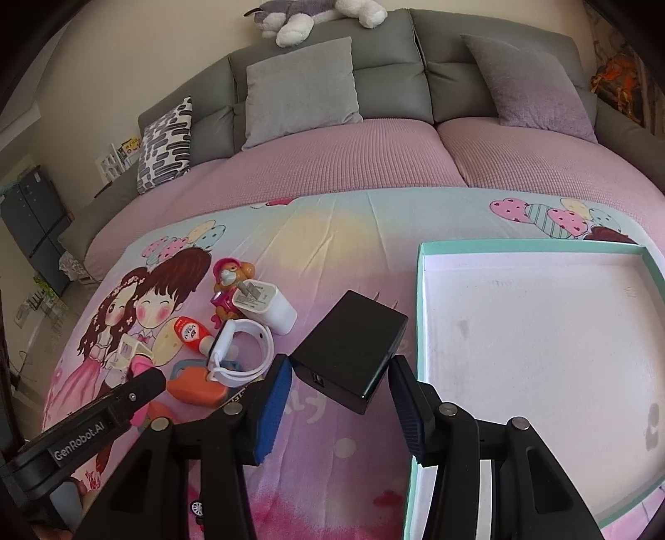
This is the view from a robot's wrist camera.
What's the distance between the surface at (x=135, y=337) and the teal tray seen at (x=420, y=299), in inches?
13.6 inches.
Determine whether the surface at (x=306, y=325) is positioned at a distance of less than 20 inches from the camera. Yes or no?
Yes.
Which lies at a shorter distance from the camera: the black power adapter seen at (x=353, y=332) or the teal tray seen at (x=420, y=299)?
The black power adapter.
Which of the surface at (x=135, y=337) or the surface at (x=513, y=246) is the shorter distance from the camera?
The surface at (x=513, y=246).
What is the depth value of the surface at (x=196, y=173), in inches?
32.3 inches.
Say which is more distant from the camera: the surface at (x=493, y=290) or the surface at (x=145, y=147).
The surface at (x=145, y=147).
What depth does the camera see the surface at (x=293, y=398) at, in inches?
6.9 inches.
